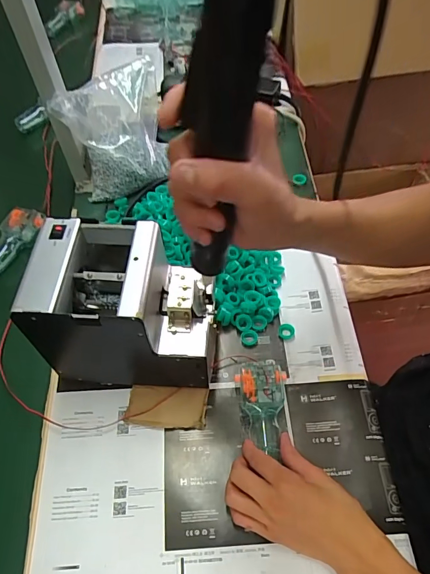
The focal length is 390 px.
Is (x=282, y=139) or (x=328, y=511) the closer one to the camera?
(x=328, y=511)

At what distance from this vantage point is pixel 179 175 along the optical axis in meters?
0.286

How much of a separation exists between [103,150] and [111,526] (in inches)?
21.43

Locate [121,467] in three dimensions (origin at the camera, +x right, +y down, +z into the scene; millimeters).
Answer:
(-106, 206, 408)

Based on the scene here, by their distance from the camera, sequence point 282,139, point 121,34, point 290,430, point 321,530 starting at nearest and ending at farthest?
point 321,530 → point 290,430 → point 282,139 → point 121,34

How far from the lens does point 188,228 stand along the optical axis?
0.321 metres

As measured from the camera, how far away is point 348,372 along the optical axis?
0.483 m

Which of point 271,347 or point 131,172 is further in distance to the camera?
point 131,172

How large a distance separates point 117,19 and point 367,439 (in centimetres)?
108.3

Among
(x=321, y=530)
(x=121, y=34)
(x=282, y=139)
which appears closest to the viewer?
(x=321, y=530)

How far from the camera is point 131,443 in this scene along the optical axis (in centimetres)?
42.5

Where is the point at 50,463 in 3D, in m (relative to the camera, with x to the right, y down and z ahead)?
(-0.187, 0.203, 0.411)

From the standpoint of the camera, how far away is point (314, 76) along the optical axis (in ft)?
3.690

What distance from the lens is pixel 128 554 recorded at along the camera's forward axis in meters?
0.349

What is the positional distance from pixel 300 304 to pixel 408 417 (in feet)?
0.676

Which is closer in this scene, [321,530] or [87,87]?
[321,530]

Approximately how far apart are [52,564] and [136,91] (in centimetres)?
64.8

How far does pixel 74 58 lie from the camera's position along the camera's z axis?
1.003 metres

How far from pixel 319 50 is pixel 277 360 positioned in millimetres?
857

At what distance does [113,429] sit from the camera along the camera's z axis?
0.436 meters

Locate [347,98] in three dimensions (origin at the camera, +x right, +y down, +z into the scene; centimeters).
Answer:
(26.4, -35.0, 89.9)

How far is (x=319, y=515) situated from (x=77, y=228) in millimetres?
372

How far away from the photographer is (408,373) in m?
0.538
